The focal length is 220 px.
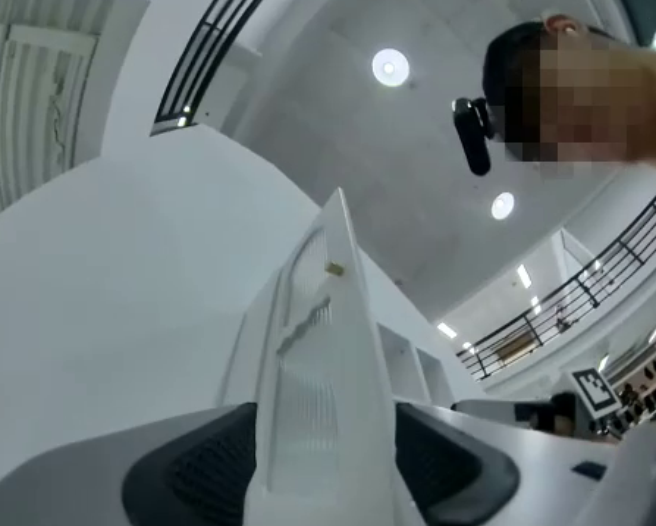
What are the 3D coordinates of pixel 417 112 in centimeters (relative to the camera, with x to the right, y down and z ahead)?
(167.1, -289.6, 376.1)

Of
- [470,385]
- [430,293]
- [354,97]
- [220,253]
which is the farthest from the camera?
[430,293]

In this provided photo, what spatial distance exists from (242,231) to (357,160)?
155.60 inches

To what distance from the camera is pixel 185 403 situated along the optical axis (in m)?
0.438

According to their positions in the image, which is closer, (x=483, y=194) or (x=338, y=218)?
(x=338, y=218)

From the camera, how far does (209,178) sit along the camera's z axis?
1246 mm

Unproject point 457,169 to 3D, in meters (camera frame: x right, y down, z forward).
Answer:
(2.712, -2.047, 4.288)

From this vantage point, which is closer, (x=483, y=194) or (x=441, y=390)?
(x=441, y=390)

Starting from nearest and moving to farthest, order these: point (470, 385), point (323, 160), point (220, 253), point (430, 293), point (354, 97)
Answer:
point (220, 253) < point (470, 385) < point (354, 97) < point (323, 160) < point (430, 293)

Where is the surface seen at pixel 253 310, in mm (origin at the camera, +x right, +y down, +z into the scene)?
(-250, 155, 702)

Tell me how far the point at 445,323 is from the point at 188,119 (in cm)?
732.8

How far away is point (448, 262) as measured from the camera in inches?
216.13

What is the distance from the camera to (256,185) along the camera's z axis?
1581mm

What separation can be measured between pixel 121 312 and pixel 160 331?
0.425 feet

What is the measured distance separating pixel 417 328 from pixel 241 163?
2.024 metres

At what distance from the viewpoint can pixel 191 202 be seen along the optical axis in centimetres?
100.0

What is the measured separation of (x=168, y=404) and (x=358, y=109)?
15.635 ft

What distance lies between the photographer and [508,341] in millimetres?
4027

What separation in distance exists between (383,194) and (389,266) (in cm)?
193.8

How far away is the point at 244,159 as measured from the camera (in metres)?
1.791

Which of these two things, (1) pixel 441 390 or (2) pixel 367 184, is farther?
(2) pixel 367 184

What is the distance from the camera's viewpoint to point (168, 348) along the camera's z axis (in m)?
0.506

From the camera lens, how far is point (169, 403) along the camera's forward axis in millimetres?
413
